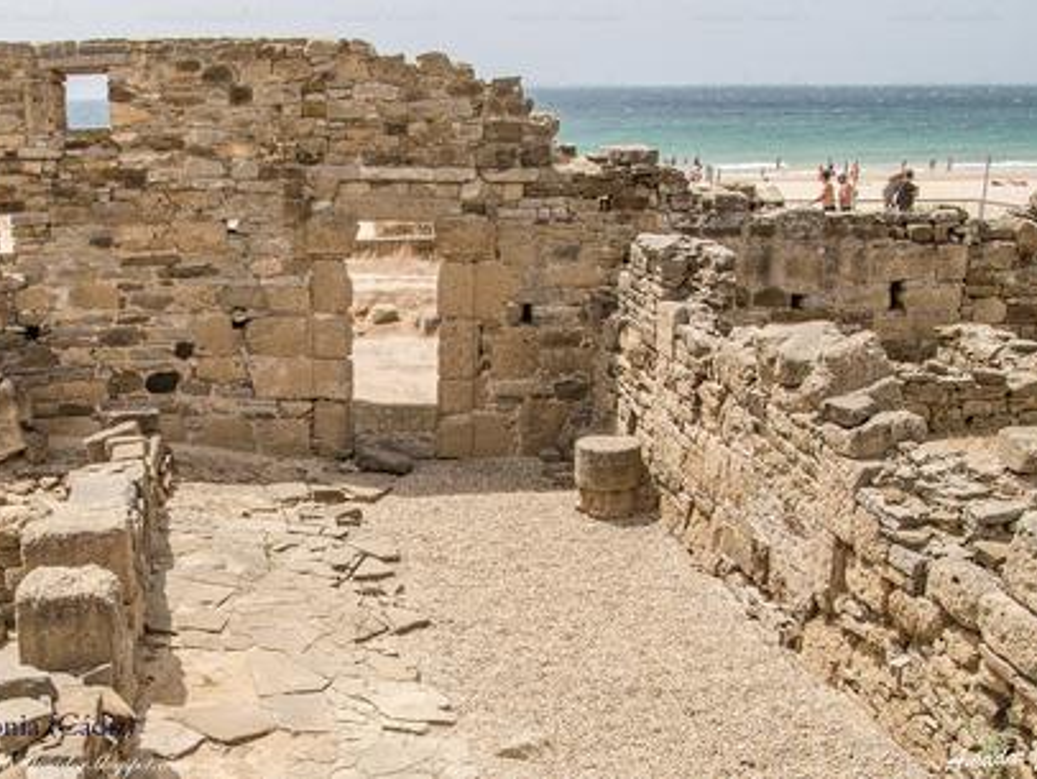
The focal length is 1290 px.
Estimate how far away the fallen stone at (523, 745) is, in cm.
687.1
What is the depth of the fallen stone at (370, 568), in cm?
944.5
